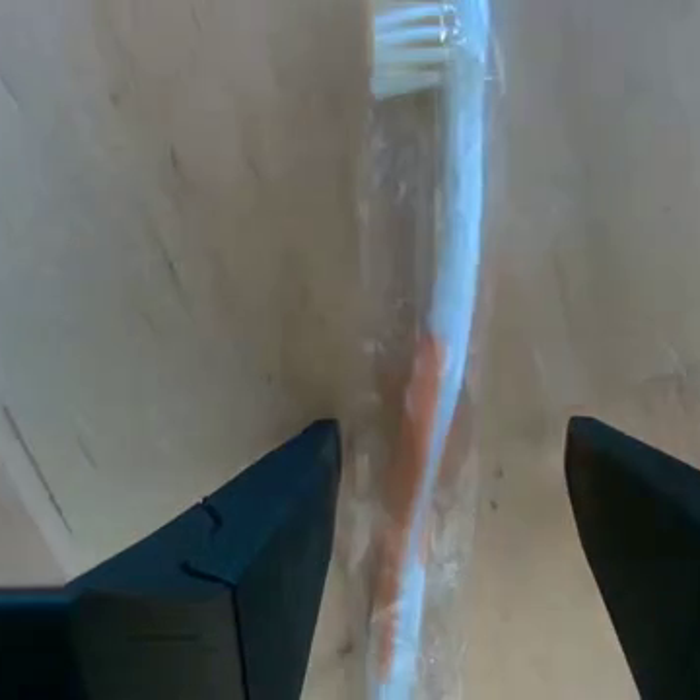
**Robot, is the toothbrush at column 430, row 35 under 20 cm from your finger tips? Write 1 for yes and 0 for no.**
1

